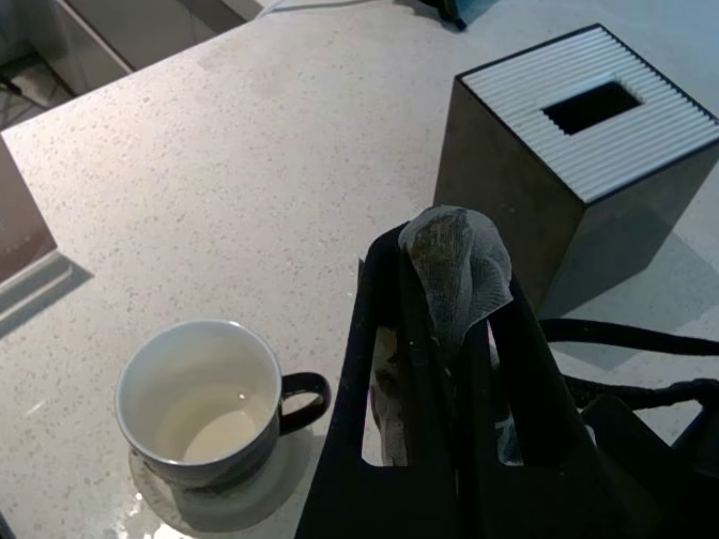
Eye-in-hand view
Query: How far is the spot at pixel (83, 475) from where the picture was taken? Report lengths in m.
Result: 0.45 m.
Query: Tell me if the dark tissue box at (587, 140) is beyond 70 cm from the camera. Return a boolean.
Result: False
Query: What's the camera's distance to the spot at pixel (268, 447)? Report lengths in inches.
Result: 16 in.
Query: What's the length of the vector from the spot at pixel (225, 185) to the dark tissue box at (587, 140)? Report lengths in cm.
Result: 30 cm.
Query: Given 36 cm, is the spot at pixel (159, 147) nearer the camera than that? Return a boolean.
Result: False
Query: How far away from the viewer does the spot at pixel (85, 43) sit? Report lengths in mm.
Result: 1381 mm.
